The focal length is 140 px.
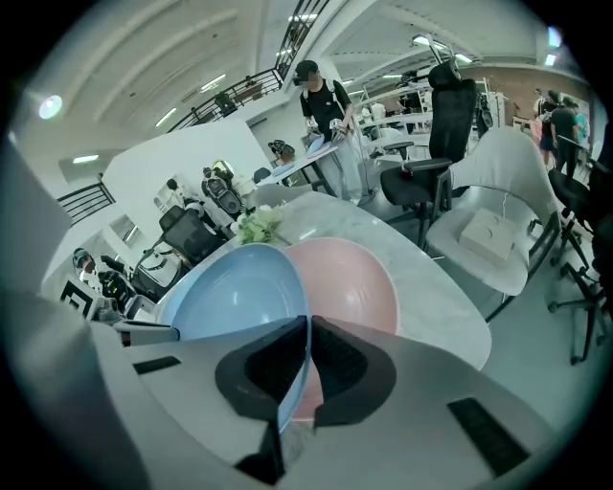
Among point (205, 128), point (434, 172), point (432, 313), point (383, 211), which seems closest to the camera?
point (432, 313)

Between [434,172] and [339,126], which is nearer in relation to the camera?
[434,172]

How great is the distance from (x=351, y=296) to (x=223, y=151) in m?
3.941

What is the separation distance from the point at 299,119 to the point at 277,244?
256.29 inches

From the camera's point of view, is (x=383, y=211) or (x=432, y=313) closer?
(x=432, y=313)

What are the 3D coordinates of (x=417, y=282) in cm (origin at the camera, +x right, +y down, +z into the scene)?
(14.2, 4.8, 16.2)

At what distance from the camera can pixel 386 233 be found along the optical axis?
0.241 meters

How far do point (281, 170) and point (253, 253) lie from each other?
4.128 ft

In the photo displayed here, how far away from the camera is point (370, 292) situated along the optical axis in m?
0.170

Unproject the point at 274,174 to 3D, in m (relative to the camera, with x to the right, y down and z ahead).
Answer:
(-0.328, -0.674, 1.249)

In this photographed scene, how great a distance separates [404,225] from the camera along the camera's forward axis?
119.7cm

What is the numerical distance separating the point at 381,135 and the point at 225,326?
4.092 m

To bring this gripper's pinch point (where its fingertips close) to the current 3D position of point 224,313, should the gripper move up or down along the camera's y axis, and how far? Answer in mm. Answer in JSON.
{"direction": "down", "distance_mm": 37}

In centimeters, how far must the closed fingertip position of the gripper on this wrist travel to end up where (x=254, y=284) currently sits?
8.9

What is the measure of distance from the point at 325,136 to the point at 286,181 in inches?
23.87

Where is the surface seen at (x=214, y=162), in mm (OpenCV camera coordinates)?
(-2200, -1948, 2695)

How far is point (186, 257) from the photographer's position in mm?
1413

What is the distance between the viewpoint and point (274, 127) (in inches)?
173.08

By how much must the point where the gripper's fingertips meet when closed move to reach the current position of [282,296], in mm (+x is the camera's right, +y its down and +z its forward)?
(-22, 1, 43)

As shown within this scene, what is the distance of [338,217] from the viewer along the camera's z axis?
33.9cm

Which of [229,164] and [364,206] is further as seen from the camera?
[229,164]

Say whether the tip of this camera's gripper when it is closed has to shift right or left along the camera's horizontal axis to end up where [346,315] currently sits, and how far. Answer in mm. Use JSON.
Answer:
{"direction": "right", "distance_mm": 55}

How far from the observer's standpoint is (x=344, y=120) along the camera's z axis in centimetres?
104.3

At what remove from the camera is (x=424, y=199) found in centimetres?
69.8

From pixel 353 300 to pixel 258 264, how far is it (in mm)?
135

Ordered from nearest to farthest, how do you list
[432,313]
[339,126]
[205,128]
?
[432,313]
[339,126]
[205,128]

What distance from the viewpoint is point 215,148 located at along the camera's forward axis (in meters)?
2.581
